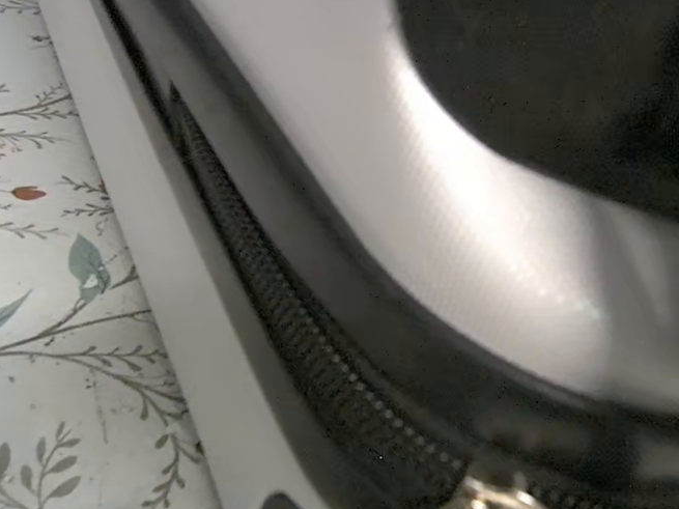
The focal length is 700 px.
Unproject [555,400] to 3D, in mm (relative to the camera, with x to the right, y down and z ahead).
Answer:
(26, 16, 80)

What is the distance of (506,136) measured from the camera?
0.077 metres

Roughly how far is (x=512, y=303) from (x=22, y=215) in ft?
0.713

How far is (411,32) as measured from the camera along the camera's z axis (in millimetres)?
79

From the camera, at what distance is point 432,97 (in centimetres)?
8.0

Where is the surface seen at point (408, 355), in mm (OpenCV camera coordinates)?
(9, 12, 89)

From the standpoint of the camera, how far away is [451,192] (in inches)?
3.18

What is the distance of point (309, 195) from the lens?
0.095 meters

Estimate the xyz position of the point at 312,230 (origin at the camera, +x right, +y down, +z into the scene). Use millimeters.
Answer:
(-3, -3, 96)

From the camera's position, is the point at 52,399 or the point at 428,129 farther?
the point at 52,399

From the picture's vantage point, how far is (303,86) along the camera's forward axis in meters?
0.095

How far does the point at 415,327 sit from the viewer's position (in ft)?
0.285

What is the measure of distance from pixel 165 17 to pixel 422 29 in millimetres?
61

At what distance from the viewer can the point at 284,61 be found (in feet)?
0.319

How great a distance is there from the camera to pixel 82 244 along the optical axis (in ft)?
0.830

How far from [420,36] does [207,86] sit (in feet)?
0.145

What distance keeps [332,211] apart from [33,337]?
156 mm

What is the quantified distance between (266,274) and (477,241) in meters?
0.041

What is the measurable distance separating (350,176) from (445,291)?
19 mm
